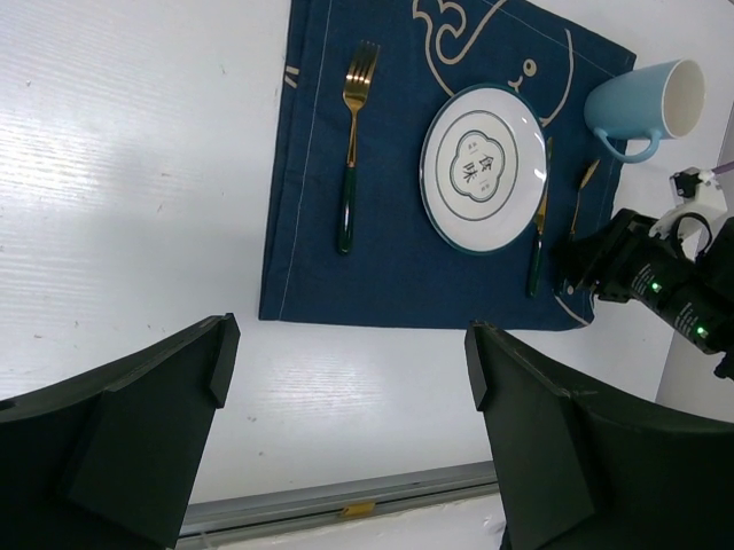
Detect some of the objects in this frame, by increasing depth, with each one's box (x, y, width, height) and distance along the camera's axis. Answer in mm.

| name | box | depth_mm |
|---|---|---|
| gold fork | [337, 41, 43, 213] | 409 |
| light blue mug | [585, 60, 120, 103] | 469 |
| dark blue placemat | [259, 0, 376, 330] | 473 |
| white plate | [420, 85, 127, 168] | 497 |

